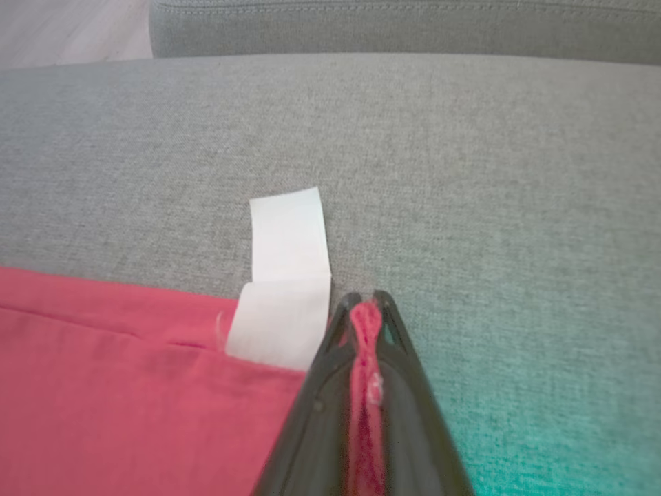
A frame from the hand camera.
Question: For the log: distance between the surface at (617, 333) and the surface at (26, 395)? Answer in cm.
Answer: 16.6 centimetres

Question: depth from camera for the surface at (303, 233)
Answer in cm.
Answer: 11.8 centimetres

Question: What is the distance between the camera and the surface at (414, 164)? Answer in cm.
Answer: 13.1 centimetres

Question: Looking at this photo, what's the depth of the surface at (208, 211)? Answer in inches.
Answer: 5.1 inches

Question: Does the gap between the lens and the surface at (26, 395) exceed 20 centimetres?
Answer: No

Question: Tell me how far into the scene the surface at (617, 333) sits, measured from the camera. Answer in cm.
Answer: 8.6 centimetres

